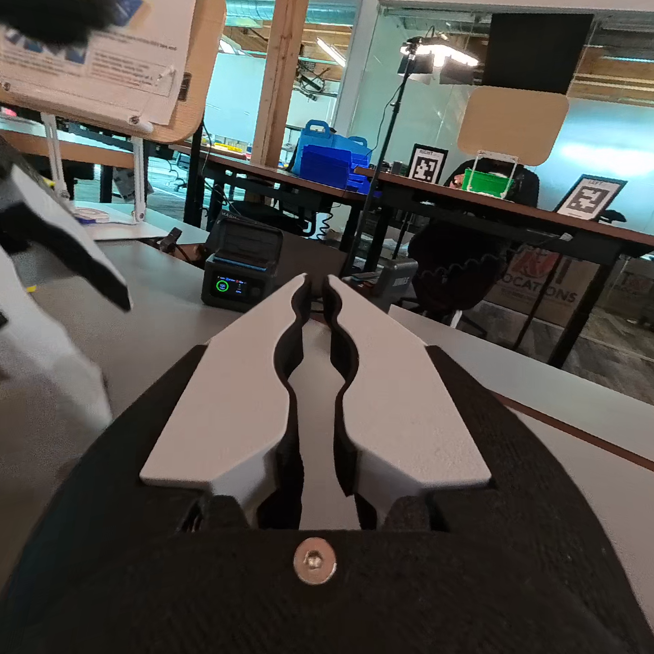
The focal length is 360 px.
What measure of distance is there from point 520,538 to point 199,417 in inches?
2.40

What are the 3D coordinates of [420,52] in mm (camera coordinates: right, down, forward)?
(363, -1066, 1358)

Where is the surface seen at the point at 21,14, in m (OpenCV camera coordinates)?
(-0.094, -0.097, 0.105)

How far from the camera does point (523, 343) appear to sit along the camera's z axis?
2.739 metres

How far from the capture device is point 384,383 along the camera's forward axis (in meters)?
0.086

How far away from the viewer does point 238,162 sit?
1891mm

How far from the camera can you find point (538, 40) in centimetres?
114.1

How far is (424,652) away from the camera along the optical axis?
0.146 ft

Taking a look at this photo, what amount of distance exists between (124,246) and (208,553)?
0.547m

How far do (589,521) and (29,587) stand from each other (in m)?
0.085

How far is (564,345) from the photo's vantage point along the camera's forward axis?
1.732m

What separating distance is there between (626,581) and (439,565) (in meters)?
0.027

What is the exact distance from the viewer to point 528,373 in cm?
45.0

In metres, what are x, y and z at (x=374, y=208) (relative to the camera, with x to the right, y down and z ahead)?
(0.222, -0.562, 1.678)

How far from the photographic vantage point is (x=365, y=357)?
0.093 meters

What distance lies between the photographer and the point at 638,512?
0.871 feet

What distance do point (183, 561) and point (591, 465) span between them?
35.0 cm
